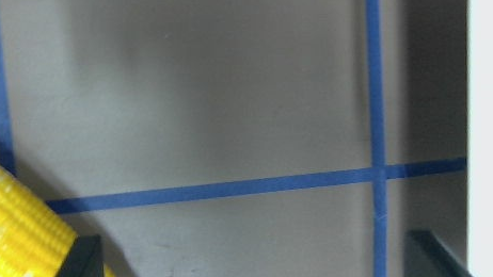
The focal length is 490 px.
Compared with the jaws, the handle at pixel <490, 108> is off to the right.
Looking through the wrist camera, the vertical separation between the gripper's forward line and the handle at pixel <490, 108> is 1.6 in up.
From the viewpoint of this photo, the handle at pixel <490, 108> is 7.1 in away.
